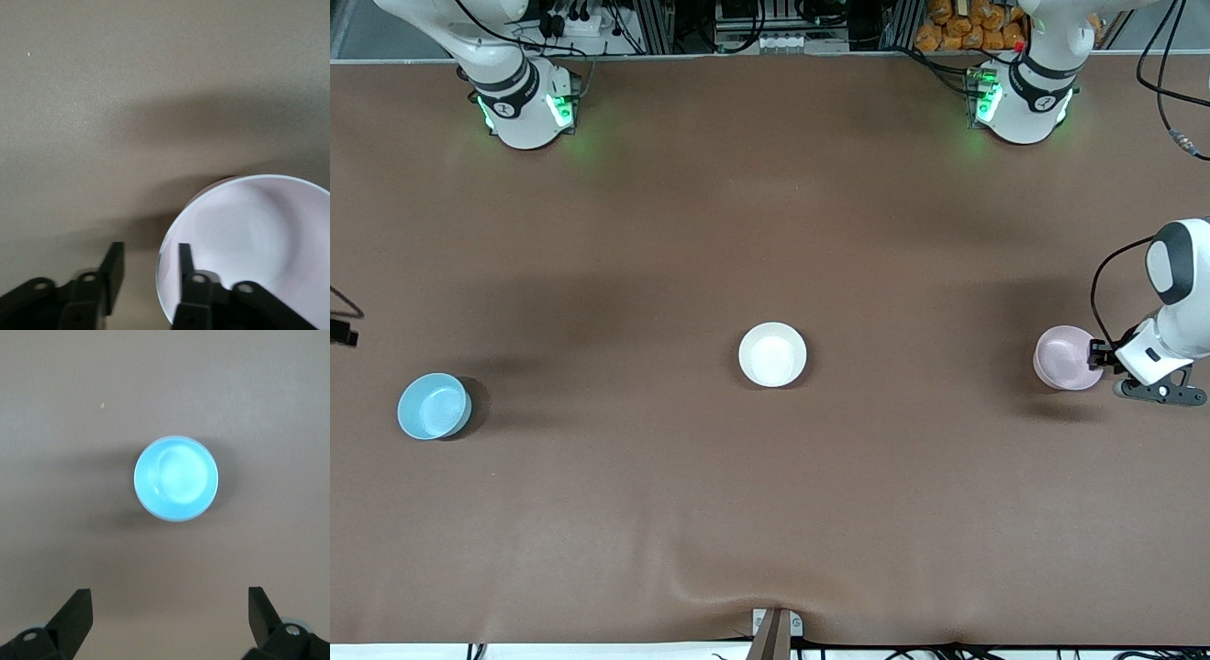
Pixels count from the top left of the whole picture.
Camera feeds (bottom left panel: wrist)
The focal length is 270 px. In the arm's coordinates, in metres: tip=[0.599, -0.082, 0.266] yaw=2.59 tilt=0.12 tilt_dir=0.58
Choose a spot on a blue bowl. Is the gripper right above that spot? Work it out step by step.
Blue bowl: at (175, 478)
Where the gripper would land: (188, 495)
Error right in the picture ≈ -0.020 m
Error up in the picture ≈ 0.027 m
Picture right, in the arm's axes = (cos(yaw), sin(yaw)) = (cos(2.59), sin(2.59)) = (-0.852, 0.524)
Picture up, in the arm's axes = (-sin(yaw), cos(yaw)) = (-0.524, -0.852)
Move = error right × picture right + error up × picture up = -0.020 × (-0.852, 0.524) + 0.027 × (-0.524, -0.852) = (0.003, -0.033) m
Goal = tip + move = (0.599, -0.082) + (0.003, -0.033) = (0.602, -0.115) m
Distance to move = √(0.003² + (-0.033)²) = 0.033 m
Lined up (within 0.02 m)? 0.033 ≥ 0.02, so no
